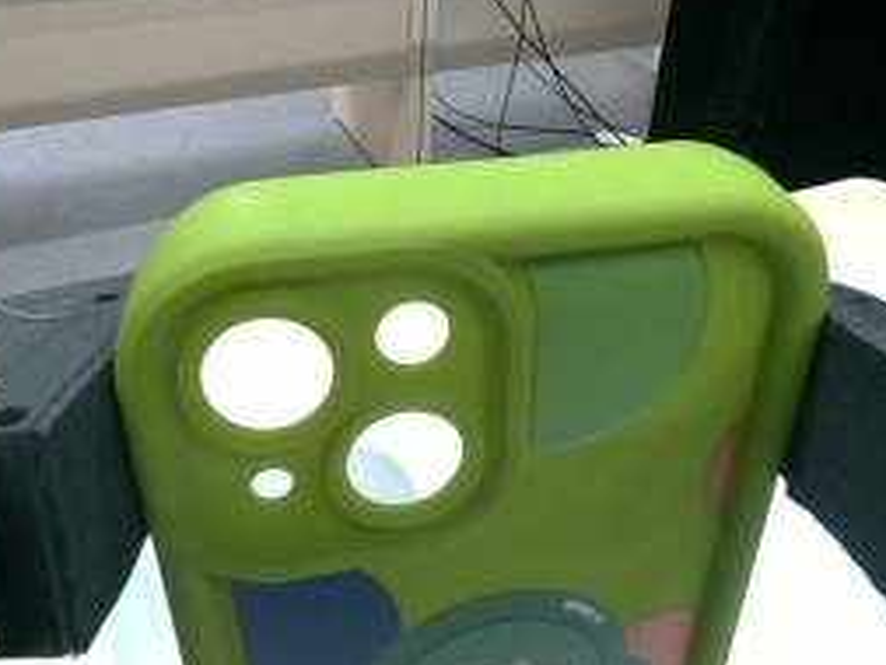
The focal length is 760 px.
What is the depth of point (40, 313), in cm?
152.6
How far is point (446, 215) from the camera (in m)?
0.068
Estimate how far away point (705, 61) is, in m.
1.419
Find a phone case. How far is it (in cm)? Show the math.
Location: (460, 358)
Edge pixels: (124, 413), (793, 413)
Size in pixels = 793 - 124 = 669 px
Physical size ≈ 6.9 cm
Depth = focal length * physical size / size in pixels = 760 * 6.9 / 669 = 7.8 cm
